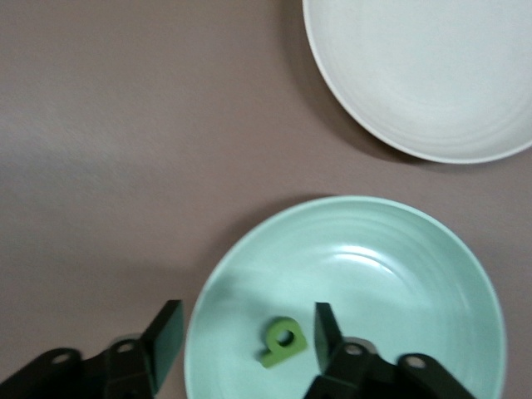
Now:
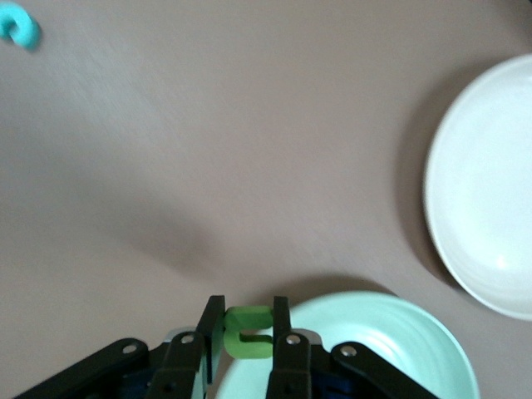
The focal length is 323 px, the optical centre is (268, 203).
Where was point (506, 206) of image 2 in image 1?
[430, 51]
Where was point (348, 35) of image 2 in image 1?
out of view
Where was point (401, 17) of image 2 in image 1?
out of view
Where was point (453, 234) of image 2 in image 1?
[383, 106]
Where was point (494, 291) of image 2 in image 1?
[456, 146]
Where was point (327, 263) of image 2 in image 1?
[261, 195]
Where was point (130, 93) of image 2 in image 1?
out of view
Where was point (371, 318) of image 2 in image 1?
[331, 231]
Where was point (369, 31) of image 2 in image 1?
out of view
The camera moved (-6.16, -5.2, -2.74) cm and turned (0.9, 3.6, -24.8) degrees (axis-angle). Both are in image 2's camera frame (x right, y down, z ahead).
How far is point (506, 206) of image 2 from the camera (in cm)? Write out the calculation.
Same point in image 1: (430, 51)
Lens distortion: small
Corrected for the turn = (430, 51) rotated by (-0.9, -3.6, 24.8) degrees = (450, 136)
Shift in y = 136 - 206 = -70 px
Pixels from centre = 136 - 203 = -67 px
Depth = (focal length * move down - pixels from centre * move ahead) / shift = (323 * (-5.2) - (-67) * (-2.74)) / (-70) = (-1679.6 - 183.58) / (-70) = -1863.18 / (-70) = 26.6 cm
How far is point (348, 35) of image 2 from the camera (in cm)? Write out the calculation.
Same point in image 1: out of view, so can't triangulate
Depth by eye ~ 24.0 cm
